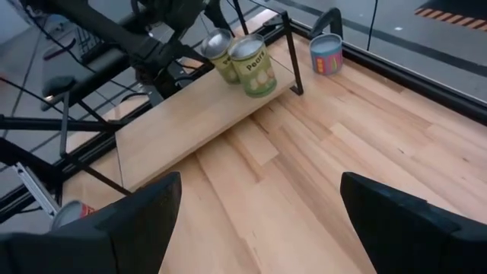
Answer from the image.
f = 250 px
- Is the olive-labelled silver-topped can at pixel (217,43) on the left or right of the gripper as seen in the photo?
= left
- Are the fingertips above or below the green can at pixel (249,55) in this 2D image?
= below
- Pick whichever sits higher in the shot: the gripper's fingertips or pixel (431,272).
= the gripper's fingertips
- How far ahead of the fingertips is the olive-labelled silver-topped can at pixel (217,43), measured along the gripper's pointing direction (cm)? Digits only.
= 41.3
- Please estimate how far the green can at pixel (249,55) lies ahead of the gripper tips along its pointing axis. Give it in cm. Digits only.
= 34.7
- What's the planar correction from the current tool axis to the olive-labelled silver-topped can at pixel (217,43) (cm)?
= 5.8 left / 6.2 up
